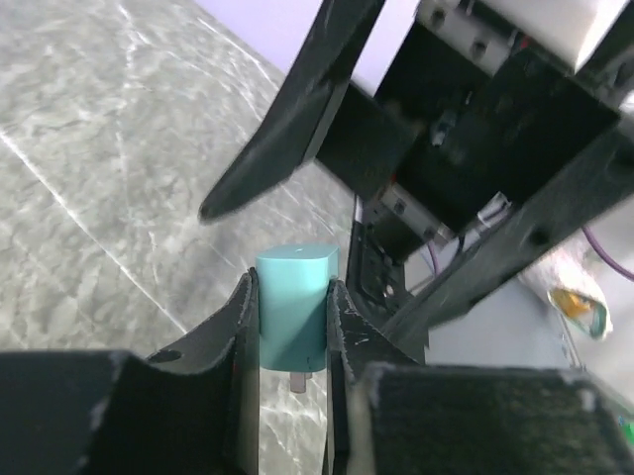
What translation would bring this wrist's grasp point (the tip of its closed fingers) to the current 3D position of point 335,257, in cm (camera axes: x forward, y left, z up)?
(0.5, -1.4, 1.1)

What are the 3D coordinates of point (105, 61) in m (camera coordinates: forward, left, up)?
(0.382, 0.209, 0.178)

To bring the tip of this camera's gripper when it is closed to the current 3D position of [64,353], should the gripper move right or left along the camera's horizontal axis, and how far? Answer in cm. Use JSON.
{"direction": "left", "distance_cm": 1.7}

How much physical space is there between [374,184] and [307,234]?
24.4cm

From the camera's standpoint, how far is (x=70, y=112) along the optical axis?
1.057 feet

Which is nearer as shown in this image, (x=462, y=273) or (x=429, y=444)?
(x=429, y=444)

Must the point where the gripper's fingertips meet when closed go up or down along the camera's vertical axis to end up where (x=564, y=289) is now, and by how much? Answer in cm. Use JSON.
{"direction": "down", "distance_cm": 6.8}

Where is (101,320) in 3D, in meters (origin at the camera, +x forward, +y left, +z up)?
(0.248, 0.138, -0.052)

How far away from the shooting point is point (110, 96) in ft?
1.183

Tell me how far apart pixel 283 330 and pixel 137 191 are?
0.898 feet

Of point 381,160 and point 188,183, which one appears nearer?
point 381,160

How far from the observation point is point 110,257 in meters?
0.274

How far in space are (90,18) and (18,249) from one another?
0.296 metres

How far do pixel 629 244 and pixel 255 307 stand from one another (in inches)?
40.57

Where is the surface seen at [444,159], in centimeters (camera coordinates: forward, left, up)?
(17.0, -5.7, 3.5)

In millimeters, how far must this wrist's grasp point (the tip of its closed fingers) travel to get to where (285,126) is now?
62

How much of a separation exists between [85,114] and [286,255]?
28.8cm

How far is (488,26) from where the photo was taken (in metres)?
0.143

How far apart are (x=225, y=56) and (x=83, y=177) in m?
0.322

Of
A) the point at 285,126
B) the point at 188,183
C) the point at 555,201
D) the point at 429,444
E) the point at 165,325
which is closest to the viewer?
the point at 429,444

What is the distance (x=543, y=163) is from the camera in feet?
0.477

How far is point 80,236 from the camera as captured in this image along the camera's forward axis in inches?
10.60

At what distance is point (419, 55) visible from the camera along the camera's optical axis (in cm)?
16.4

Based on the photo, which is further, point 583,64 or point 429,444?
point 583,64

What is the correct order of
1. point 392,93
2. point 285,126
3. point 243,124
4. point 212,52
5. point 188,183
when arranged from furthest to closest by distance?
point 212,52
point 243,124
point 188,183
point 392,93
point 285,126

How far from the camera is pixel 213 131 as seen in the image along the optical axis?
0.428m

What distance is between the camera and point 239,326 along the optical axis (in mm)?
96
